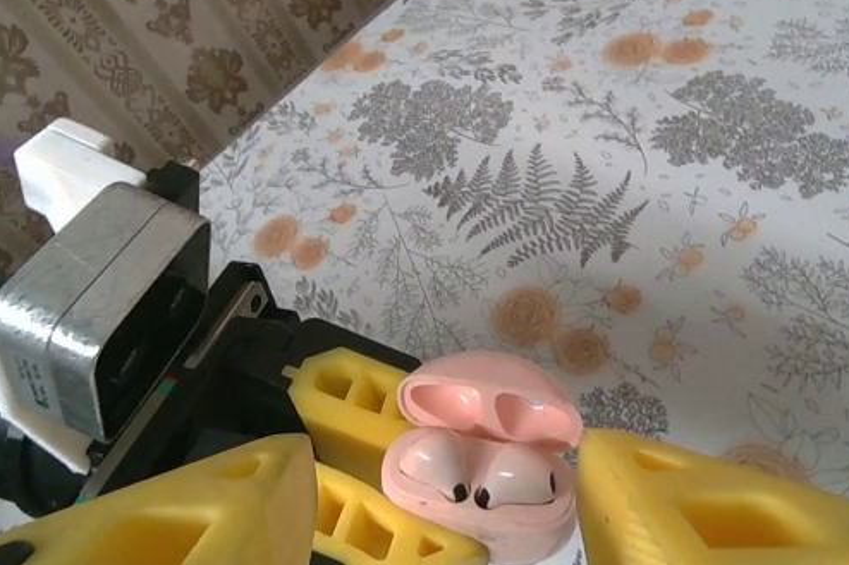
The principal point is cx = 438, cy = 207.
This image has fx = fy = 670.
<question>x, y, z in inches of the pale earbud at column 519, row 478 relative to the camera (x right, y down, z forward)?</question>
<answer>(0.7, 2.4, 6.0)</answer>
